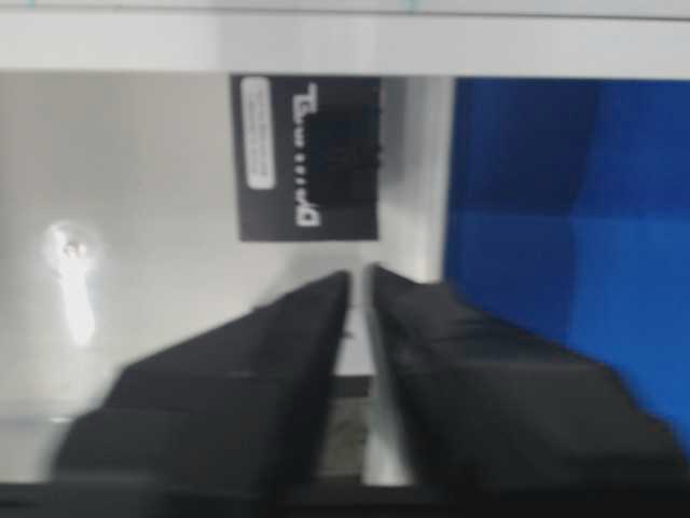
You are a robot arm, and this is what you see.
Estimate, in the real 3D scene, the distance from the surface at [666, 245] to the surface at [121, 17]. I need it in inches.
Estimated: 9 in.
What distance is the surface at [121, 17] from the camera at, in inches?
7 in.
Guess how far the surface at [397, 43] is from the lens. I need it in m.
Roughly 0.18 m.
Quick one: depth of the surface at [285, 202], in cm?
Close to 22 cm.
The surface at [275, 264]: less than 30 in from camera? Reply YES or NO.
YES
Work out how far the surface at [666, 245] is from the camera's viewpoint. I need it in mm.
Estimated at 300 mm.
